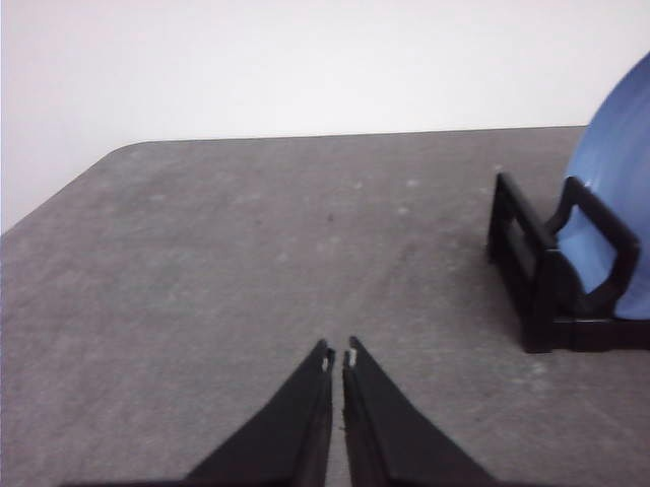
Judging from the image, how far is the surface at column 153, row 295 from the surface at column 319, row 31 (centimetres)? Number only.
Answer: 45.1
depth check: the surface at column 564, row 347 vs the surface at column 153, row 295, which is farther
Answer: surface at column 153, row 295
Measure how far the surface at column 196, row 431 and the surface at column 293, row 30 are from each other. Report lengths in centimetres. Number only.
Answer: 55.9
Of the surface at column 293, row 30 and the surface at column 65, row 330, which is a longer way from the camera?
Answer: surface at column 293, row 30
